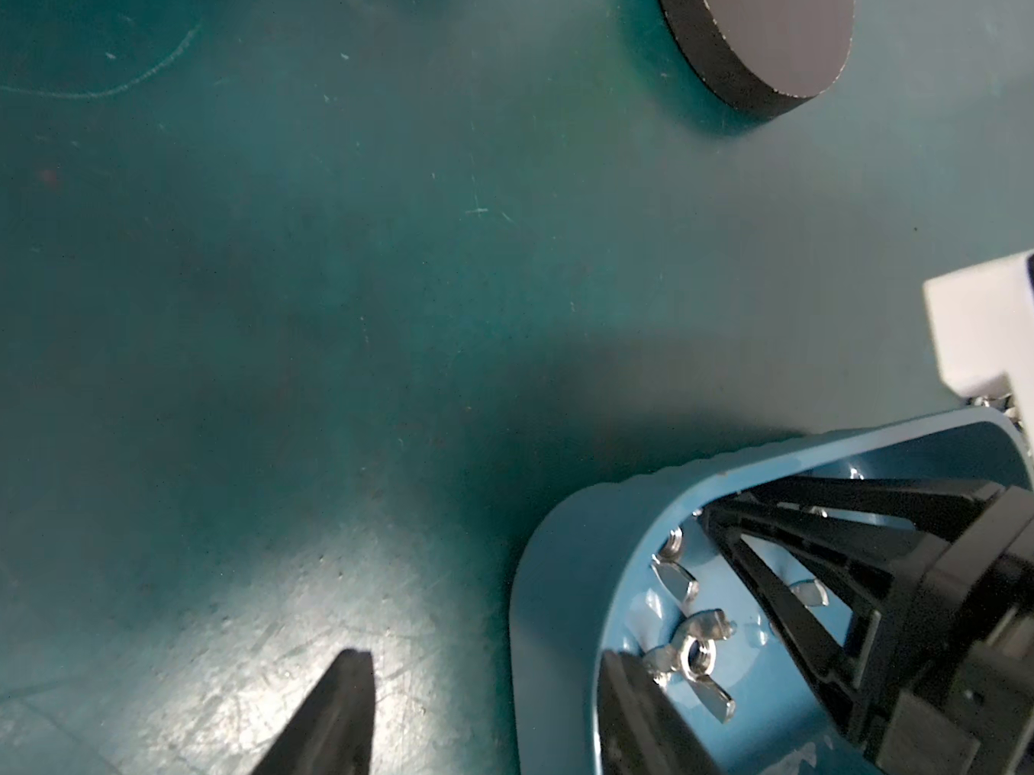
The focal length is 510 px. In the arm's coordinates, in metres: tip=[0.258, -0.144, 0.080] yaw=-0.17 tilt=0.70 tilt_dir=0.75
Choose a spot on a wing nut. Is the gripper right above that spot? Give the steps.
Wing nut: at (696, 652)
Going straight down, the gripper lands at: (388, 585)
Error right in the image ≈ 0.124 m
Error up in the image ≈ -0.040 m
Image right, in the arm's axes = (cos(yaw), sin(yaw)) = (cos(-0.17), sin(-0.17)) = (0.986, -0.169)
Image up, in the arm's axes = (-sin(yaw), cos(yaw)) = (0.169, 0.986)
Move = error right × image right + error up × image up = 0.124 × (0.986, -0.169) + (-0.040) × (0.169, 0.986) = (0.116, -0.060) m
Goal = tip + move = (0.258, -0.144) + (0.116, -0.060) = (0.374, -0.204) m
Distance to move = √(0.116² + (-0.060)²) = 0.131 m
Lined up (within 0.02 m)? 0.131 ≥ 0.02, so no
